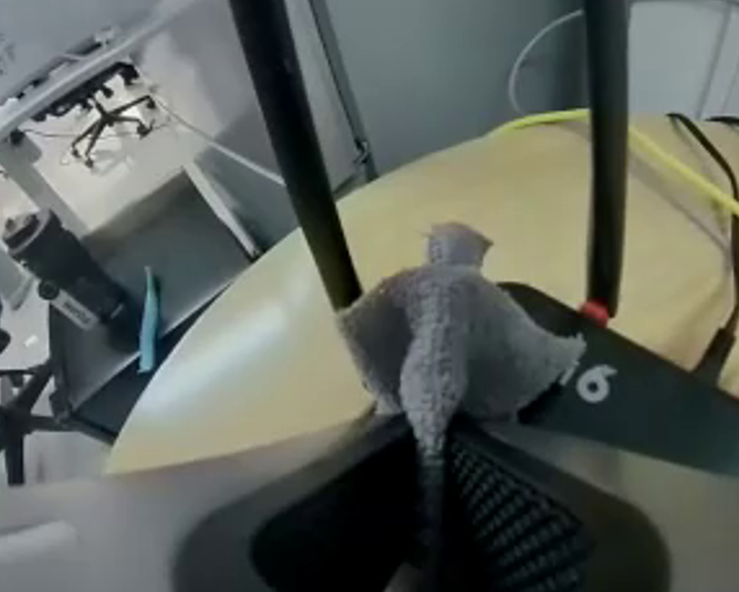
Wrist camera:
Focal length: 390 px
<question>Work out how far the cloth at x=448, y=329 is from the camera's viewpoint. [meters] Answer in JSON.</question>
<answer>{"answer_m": 0.108}</answer>
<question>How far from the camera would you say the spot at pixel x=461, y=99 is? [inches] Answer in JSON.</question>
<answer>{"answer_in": 13.9}</answer>
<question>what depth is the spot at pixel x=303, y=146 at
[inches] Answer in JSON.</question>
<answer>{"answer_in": 3.0}</answer>
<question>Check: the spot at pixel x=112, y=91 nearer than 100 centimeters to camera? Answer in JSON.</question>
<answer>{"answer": false}</answer>
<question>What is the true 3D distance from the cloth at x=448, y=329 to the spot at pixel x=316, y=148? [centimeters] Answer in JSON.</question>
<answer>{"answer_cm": 6.0}</answer>
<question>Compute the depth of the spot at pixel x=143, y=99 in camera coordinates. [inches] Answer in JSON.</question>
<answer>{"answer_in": 99.4}</answer>
